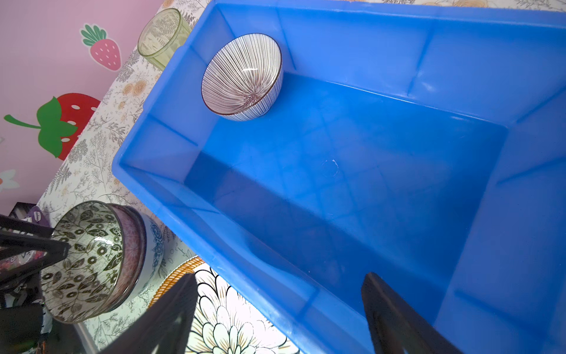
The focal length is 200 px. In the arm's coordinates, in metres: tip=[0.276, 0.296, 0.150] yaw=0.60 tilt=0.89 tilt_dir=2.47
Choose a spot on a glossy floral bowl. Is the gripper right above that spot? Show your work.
Glossy floral bowl: pixel (242, 79)
Spot straight below the gripper: (319, 268)
Offset right in the picture ≈ -0.089 m
Offset up in the picture ≈ 0.240 m
Picture right, in the arm's axes = (cos(yaw), sin(yaw)) = (cos(0.60), sin(0.60)) = (0.825, 0.565)
Picture up, in the arm's axes = (-sin(yaw), cos(yaw)) = (-0.565, 0.825)
Move = offset right × picture right + offset up × picture up = -0.089 × (0.825, 0.565) + 0.240 × (-0.565, 0.825) = (-0.209, 0.148) m
Goal = tip + move = (0.276, 0.296) + (-0.209, 0.148) = (0.067, 0.444) m
Length of the move = √((-0.209)² + 0.148²) = 0.256 m
Lined up (within 0.02 m)? 0.256 ≥ 0.02, so no
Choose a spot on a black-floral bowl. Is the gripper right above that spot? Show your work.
Black-floral bowl: pixel (79, 280)
Spot straight below the gripper: (319, 268)
Offset right in the picture ≈ -0.286 m
Offset up in the picture ≈ -0.014 m
Picture right, in the arm's axes = (cos(yaw), sin(yaw)) = (cos(0.60), sin(0.60)) = (0.825, 0.565)
Picture up, in the arm's axes = (-sin(yaw), cos(yaw)) = (-0.565, 0.825)
Move = offset right × picture right + offset up × picture up = -0.286 × (0.825, 0.565) + (-0.014) × (-0.565, 0.825) = (-0.228, -0.173) m
Goal = tip + move = (0.276, 0.296) + (-0.228, -0.173) = (0.048, 0.123) m
Length of the move = √((-0.228)² + (-0.173)²) = 0.286 m
Lined up (within 0.02 m)? 0.286 ≥ 0.02, so no
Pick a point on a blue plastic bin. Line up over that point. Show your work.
Blue plastic bin: pixel (398, 170)
Spot straight below the gripper: (319, 268)
Offset right in the picture ≈ 0.091 m
Offset up in the picture ≈ 0.090 m
Picture right, in the arm's axes = (cos(yaw), sin(yaw)) = (cos(0.60), sin(0.60)) = (0.825, 0.565)
Picture up, in the arm's axes = (-sin(yaw), cos(yaw)) = (-0.565, 0.825)
Move = offset right × picture right + offset up × picture up = 0.091 × (0.825, 0.565) + 0.090 × (-0.565, 0.825) = (0.024, 0.126) m
Goal = tip + move = (0.276, 0.296) + (0.024, 0.126) = (0.300, 0.422) m
Length of the move = √(0.024² + 0.126²) = 0.128 m
Lined up before moving (within 0.02 m)? 0.128 ≥ 0.02, so no
